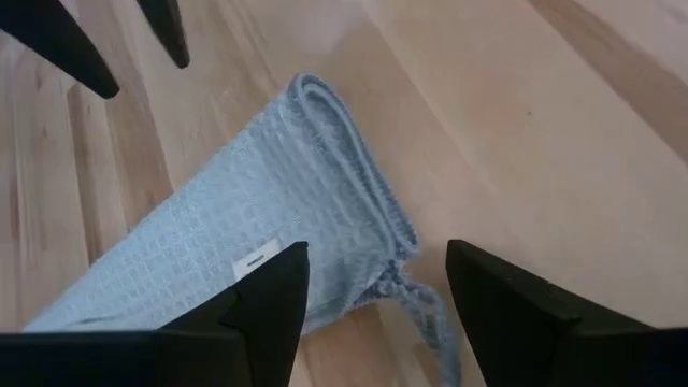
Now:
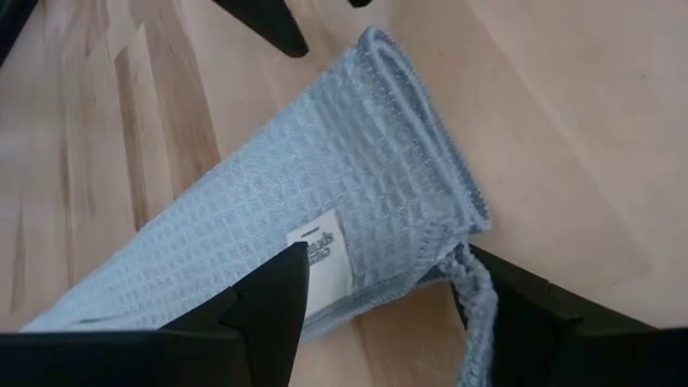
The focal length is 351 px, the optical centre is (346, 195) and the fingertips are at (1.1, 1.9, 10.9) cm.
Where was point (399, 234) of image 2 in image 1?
[335, 261]
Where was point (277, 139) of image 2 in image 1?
[222, 173]
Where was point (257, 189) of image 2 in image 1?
[204, 221]
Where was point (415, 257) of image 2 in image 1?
[349, 283]
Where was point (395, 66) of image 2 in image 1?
[327, 105]
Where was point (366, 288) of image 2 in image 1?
[308, 312]
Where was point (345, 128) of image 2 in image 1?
[282, 164]
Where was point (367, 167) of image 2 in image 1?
[304, 200]
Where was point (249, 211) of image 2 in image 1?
[199, 242]
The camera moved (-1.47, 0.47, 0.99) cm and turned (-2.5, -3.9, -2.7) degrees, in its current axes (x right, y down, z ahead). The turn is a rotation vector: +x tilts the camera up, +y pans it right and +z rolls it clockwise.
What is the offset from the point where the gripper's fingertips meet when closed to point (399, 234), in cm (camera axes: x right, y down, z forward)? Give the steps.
Match in image 1: (335, 261)
Lens distortion: small
Without the rotation = (335, 261) rotated by (2.5, 3.9, 2.7) degrees = (356, 245)
Disparity in x = 356 − 399 = -43 px
Pixels from centre = 356 − 346 = 10 px
Depth = (focal length × move right − pixels from centre × move ahead) / disparity = (351 × (-1.47) − 10 × 0.99) / (-43) = (-515.97 − 9.9) / (-43) = -525.87 / (-43) = 12.2 cm
Right of the camera = (x − centre x) × depth / focal length = (399 − 346) × 12.2 / 351 = 1.8 cm
Down from the camera = (y − centre y) × depth / focal length = (234 − 195) × 12.2 / 351 = 1.4 cm
From the fingertips = (right, down, depth) − fingertips = (1.8, 1.4, 12.2) − (1.1, 1.9, 10.9) = (0.7, -0.5, 1.3) cm
Between the fingers? maybe
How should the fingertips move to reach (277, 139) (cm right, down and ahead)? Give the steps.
Match in image 1: (222, 173)
Lens distortion: small
Without the rotation = (222, 173) rotated by (2.5, 3.9, 2.7) degrees = (249, 153)
Disparity in x = 249 − 277 = -28 px
Pixels from centre = 249 − 346 = -97 px
Depth = (focal length × move right − pixels from centre × move ahead) / disparity = (351 × (-1.47) − (-97) × 0.99) / (-28) = (-515.97 − (-96.03)) / (-28) = -419.94 / (-28) = 15.0 cm
Right of the camera = (x − centre x) × depth / focal length = (277 − 346) × 15.0 / 351 = -2.9 cm
Down from the camera = (y − centre y) × depth / focal length = (139 − 195) × 15.0 / 351 = -2.4 cm
From the fingertips = (right, down, depth) − fingertips = (-2.9, -2.4, 15.0) − (1.1, 1.9, 10.9) = (-4.0, -4.3, 4.1) cm
Between the fingers? no
